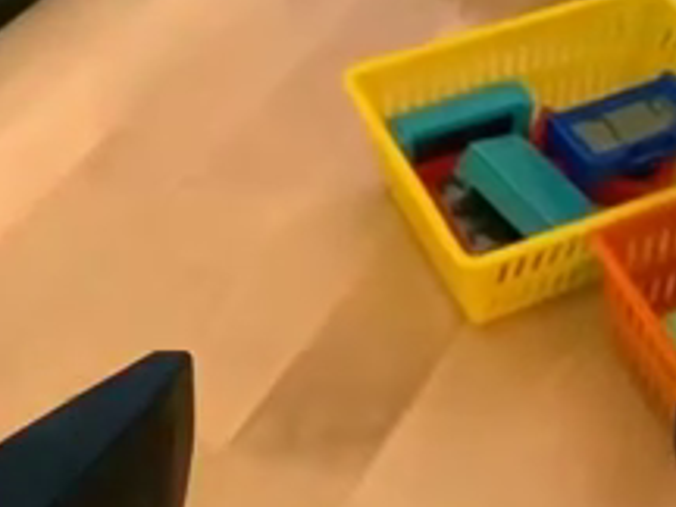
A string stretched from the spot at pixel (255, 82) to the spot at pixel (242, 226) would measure 4 inches.
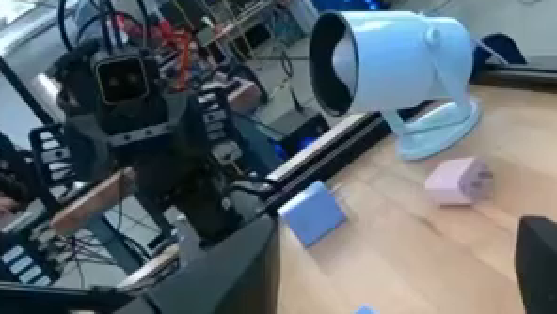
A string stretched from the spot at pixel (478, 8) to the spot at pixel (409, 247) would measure 176 inches.
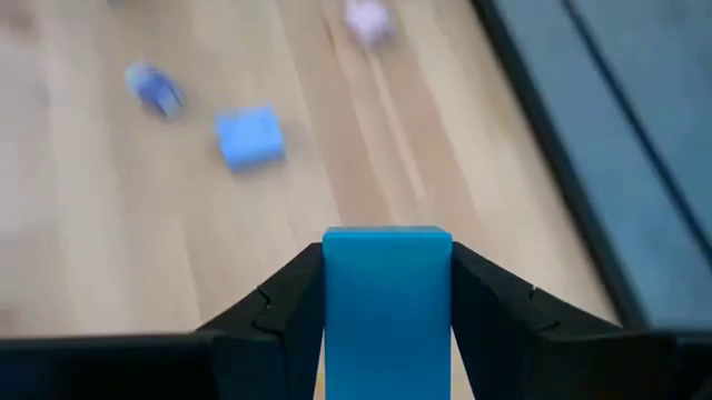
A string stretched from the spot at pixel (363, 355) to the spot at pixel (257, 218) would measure 10 inches.
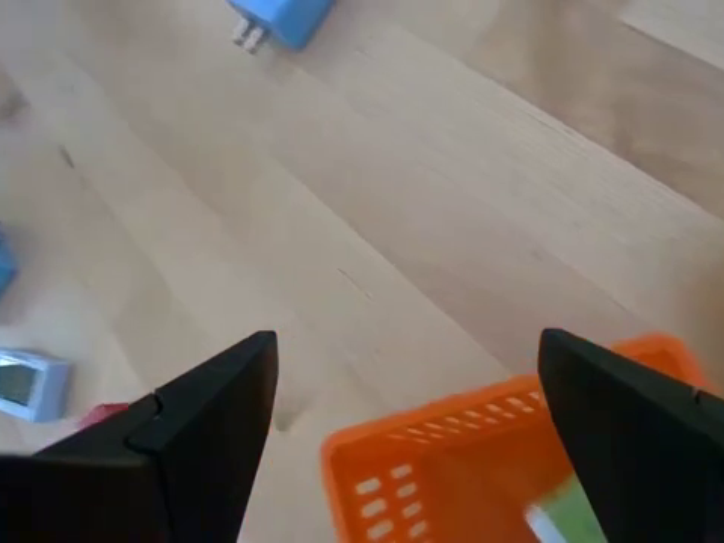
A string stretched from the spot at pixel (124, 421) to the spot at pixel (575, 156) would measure 8 inches.
